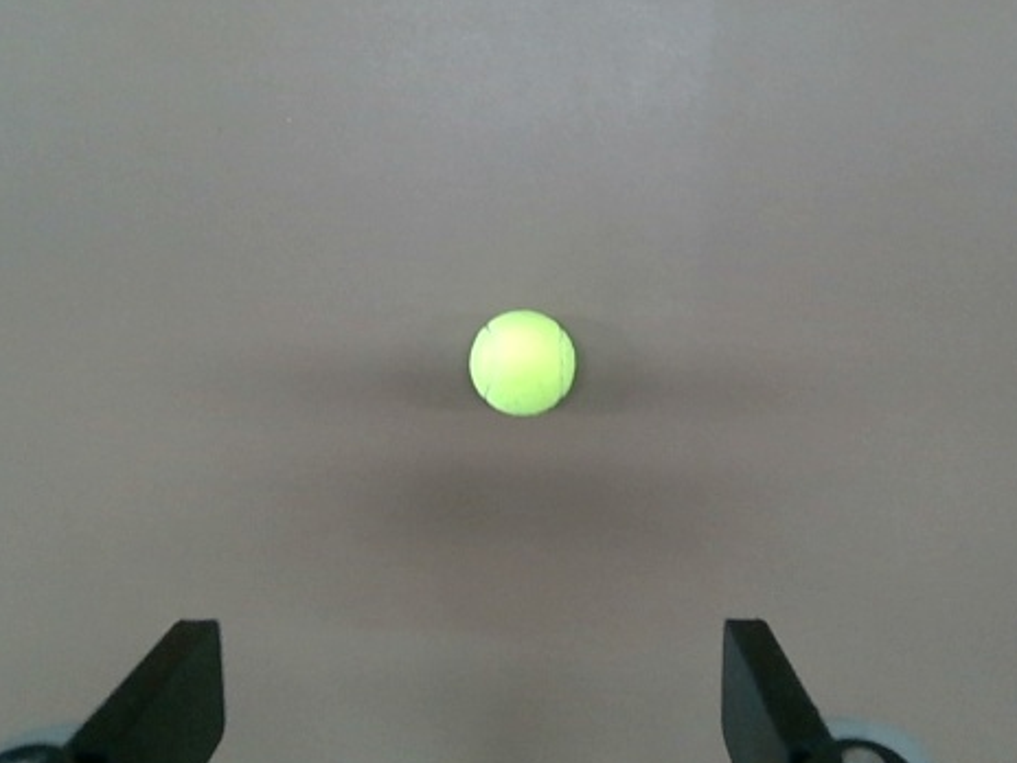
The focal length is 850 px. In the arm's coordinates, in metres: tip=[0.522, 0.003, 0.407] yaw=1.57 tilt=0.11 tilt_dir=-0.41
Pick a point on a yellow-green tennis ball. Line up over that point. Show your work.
Yellow-green tennis ball: pixel (524, 351)
Where the gripper would land: (540, 288)
Offset right in the picture: about -0.008 m
Offset up in the picture: about -0.031 m
Picture right, in the arm's axes = (cos(yaw), sin(yaw)) = (cos(1.57), sin(1.57)) = (0.001, 1.000)
Picture up, in the arm's axes = (-sin(yaw), cos(yaw)) = (-1.000, 0.001)
Move = offset right * picture right + offset up * picture up = -0.008 * (0.001, 1.000) + (-0.031) * (-1.000, 0.001) = (0.031, -0.008) m
Goal = tip + move = (0.522, 0.003) + (0.031, -0.008) = (0.553, -0.005) m
Distance to move = sqrt(0.031^2 + (-0.008)^2) = 0.032 m
Lined up before the move (within 0.02 m)? 0.032 >= 0.02, so no
